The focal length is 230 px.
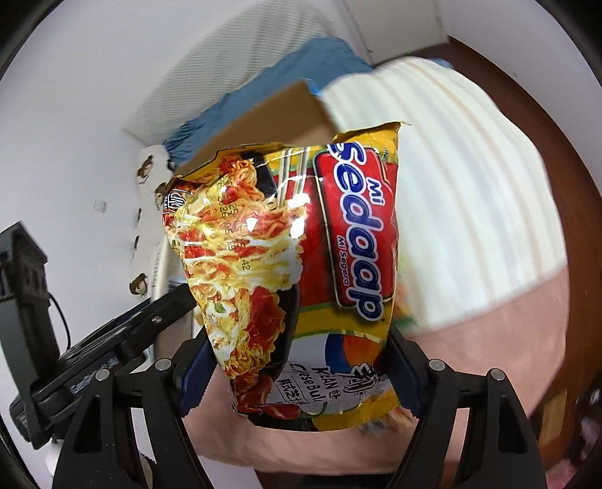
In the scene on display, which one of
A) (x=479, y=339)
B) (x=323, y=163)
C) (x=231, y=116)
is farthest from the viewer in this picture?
(x=231, y=116)

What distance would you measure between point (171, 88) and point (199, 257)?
1.612 m

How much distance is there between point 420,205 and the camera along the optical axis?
238 millimetres

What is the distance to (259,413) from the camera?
86 millimetres

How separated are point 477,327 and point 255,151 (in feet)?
0.845

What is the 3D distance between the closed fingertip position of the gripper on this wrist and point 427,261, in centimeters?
16.9

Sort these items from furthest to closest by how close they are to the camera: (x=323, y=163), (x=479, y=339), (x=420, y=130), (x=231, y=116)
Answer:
(x=231, y=116)
(x=420, y=130)
(x=479, y=339)
(x=323, y=163)

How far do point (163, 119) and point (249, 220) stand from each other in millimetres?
1718

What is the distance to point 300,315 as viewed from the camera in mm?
79

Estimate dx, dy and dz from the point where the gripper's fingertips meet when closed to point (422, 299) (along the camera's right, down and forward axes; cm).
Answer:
(13.1, 1.6, 9.6)

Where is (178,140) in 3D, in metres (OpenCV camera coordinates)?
(-0.781, -0.692, 1.093)

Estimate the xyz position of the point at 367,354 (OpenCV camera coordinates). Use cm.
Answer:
(2.5, 4.1, 8.2)

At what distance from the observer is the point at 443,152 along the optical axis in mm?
230

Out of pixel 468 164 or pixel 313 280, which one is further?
pixel 468 164

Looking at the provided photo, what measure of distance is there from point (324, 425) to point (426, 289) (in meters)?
0.190

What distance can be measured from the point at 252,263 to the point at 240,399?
6.4 centimetres

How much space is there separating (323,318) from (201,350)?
51 millimetres

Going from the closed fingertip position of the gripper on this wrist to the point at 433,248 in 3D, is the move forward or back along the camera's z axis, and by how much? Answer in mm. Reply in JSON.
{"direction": "forward", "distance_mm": 95}

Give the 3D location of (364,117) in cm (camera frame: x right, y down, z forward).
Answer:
(8.9, -20.4, 28.7)

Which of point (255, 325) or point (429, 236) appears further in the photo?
point (429, 236)

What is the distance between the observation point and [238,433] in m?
0.268

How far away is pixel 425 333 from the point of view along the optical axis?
21.3 centimetres

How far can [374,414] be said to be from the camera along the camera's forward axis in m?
0.094

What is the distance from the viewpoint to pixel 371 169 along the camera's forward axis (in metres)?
0.078

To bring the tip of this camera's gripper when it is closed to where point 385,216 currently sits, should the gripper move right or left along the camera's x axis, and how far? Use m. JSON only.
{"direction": "right", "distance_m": 0.029}

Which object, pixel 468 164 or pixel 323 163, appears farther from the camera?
pixel 468 164

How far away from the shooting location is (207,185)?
8.2cm
